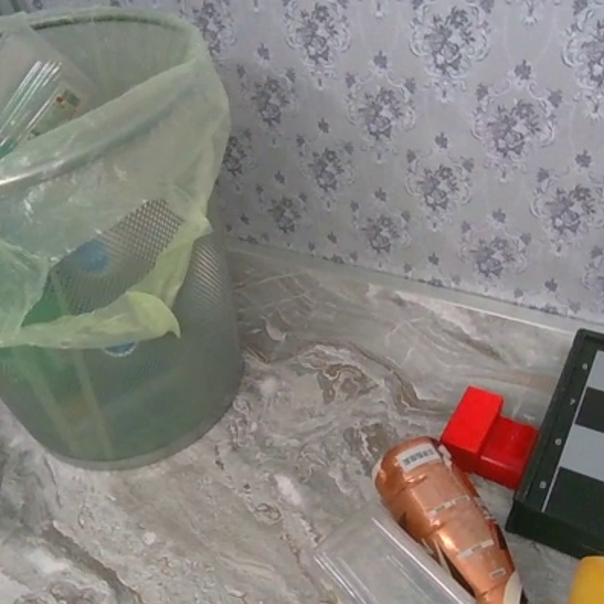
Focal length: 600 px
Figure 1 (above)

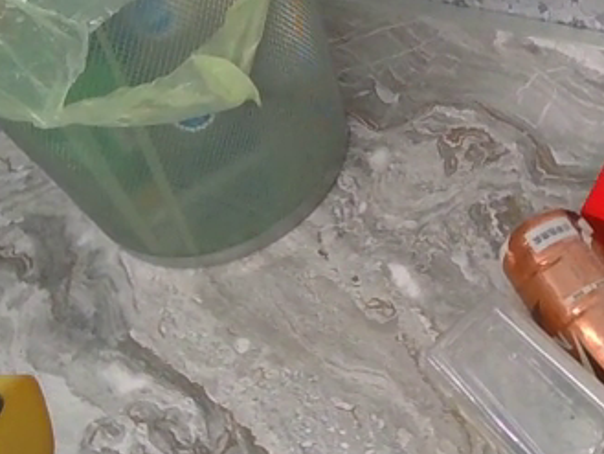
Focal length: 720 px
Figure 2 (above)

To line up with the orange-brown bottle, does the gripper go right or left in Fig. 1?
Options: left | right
right
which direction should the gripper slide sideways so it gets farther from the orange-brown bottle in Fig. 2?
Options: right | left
left
